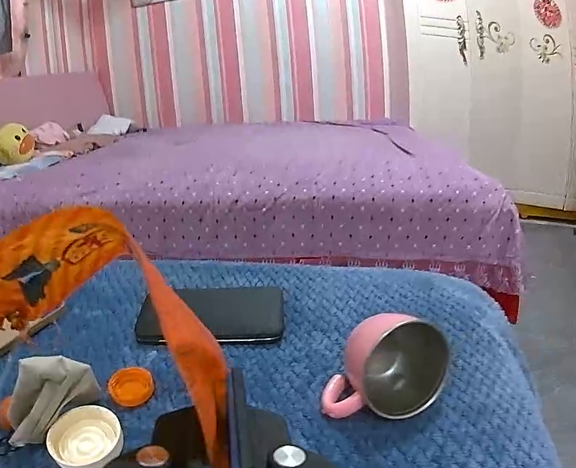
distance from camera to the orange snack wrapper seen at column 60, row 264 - 12.2 centimeters
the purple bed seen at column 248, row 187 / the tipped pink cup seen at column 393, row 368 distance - 79.3 centimeters
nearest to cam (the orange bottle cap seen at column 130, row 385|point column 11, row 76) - The orange bottle cap seen at column 130, row 385
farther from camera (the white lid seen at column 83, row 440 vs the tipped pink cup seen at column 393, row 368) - The tipped pink cup
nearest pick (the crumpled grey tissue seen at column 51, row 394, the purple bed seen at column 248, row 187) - The crumpled grey tissue
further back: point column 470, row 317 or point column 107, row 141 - Point column 107, row 141
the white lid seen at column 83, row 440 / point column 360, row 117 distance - 284.7 centimeters
